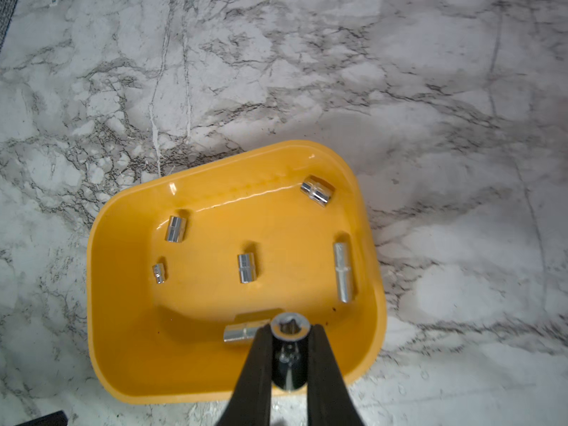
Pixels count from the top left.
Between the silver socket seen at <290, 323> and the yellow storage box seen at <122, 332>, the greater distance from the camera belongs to the yellow storage box.
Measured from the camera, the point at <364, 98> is 234 mm away.
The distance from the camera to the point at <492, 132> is 201 mm.
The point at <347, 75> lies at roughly 242 mm from the camera.
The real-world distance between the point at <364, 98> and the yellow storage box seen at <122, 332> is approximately 314 mm.
